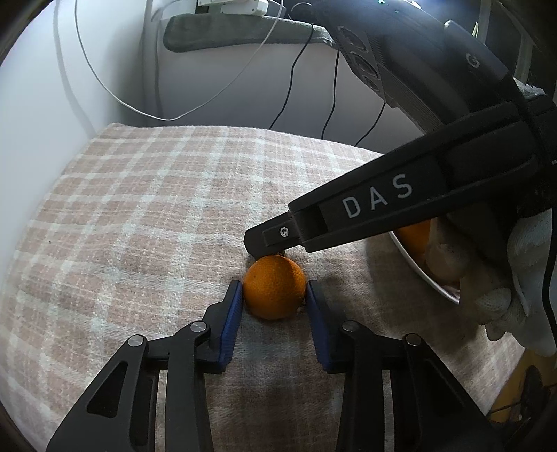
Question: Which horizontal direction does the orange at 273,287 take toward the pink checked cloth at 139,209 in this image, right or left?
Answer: Left

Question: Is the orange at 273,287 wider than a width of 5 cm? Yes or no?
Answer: No

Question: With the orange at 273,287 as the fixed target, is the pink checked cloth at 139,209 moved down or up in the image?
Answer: Down

